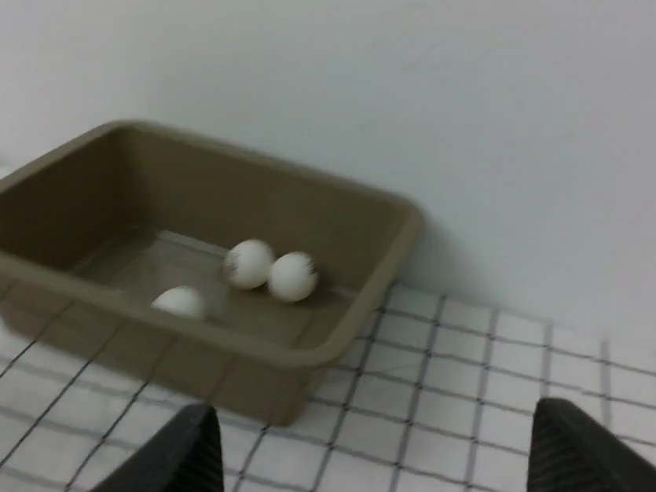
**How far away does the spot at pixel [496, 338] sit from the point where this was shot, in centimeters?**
It's about 60.5 centimeters away.

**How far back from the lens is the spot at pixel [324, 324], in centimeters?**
Around 59.4 centimeters.

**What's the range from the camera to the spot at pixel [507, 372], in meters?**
0.570 meters, roughly.

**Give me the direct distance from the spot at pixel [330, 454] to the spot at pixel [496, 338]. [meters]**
About 0.199 meters.

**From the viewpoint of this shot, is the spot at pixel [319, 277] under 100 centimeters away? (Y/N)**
Y.

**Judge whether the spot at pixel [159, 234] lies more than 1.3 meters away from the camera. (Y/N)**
N.

